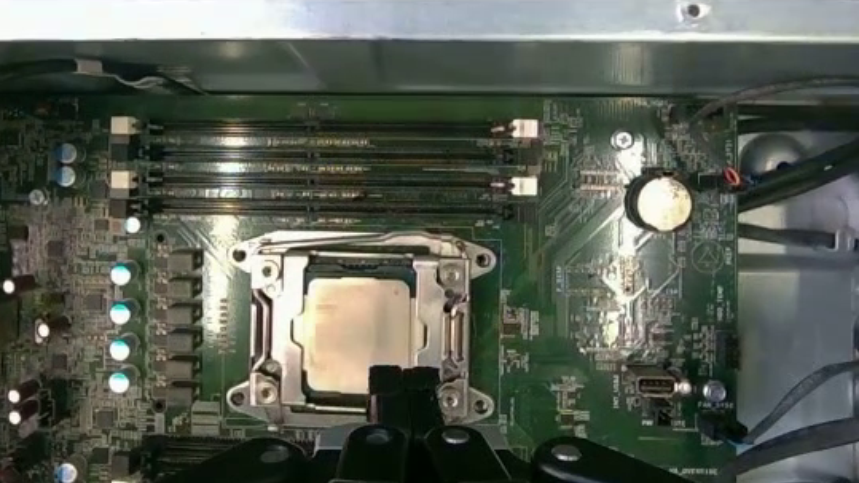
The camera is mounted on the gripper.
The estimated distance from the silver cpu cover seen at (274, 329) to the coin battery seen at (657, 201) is 15 cm.
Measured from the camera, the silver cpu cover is 24 cm away.
